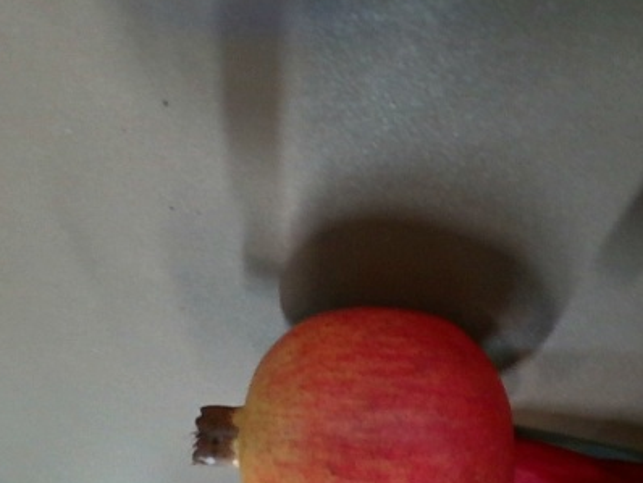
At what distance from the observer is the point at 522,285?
0.528 feet

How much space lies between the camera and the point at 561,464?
0.677ft

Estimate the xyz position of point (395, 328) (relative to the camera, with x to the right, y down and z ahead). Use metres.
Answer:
(0.019, 0.022, 0.158)

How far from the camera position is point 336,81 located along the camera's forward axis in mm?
129

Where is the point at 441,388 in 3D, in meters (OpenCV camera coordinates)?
(0.029, 0.036, 0.148)

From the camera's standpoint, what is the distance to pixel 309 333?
163mm

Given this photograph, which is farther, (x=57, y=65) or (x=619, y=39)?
(x=57, y=65)

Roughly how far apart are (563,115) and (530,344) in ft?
0.269

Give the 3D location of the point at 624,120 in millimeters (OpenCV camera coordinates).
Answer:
(59, -24, 118)

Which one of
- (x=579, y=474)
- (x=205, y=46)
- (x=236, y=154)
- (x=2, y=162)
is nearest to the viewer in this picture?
(x=205, y=46)

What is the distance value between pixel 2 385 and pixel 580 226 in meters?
0.260

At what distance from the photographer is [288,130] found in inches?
5.56

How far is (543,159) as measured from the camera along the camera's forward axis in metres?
0.129

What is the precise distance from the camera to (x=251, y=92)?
13.6 centimetres

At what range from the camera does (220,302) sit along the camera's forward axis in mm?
200

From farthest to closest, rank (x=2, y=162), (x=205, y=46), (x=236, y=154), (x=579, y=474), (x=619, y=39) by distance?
(x=579, y=474)
(x=2, y=162)
(x=236, y=154)
(x=205, y=46)
(x=619, y=39)

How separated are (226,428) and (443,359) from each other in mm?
62

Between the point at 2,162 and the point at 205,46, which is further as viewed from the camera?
the point at 2,162

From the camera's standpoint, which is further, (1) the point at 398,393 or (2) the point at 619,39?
(1) the point at 398,393

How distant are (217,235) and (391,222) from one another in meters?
0.050

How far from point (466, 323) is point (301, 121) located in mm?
79

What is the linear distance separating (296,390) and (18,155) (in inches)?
3.65

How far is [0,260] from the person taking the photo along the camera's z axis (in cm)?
21.1
